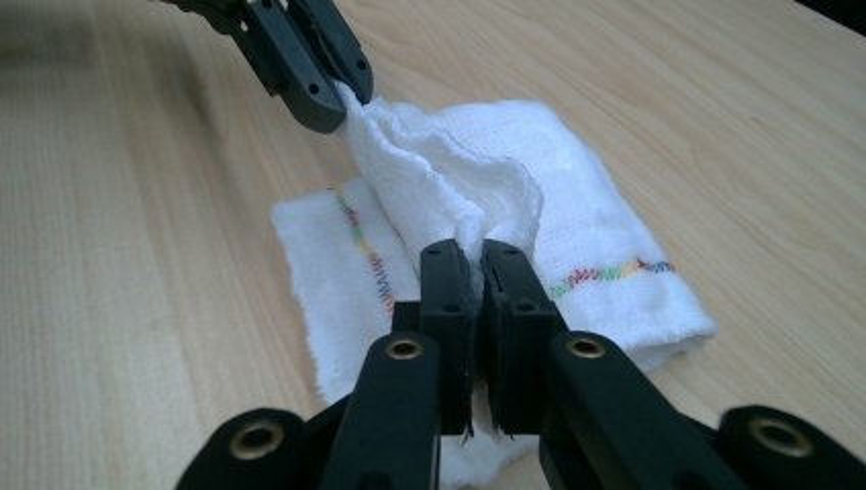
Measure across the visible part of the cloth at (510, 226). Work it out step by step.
True size ≈ 14.0 cm
Endpoints: (287, 250), (633, 214)
Size in the image = √((633 - 287)² + (250 - 214)²) = 348 px
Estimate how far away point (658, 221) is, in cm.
21.7
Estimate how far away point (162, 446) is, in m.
0.142
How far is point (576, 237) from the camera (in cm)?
15.7
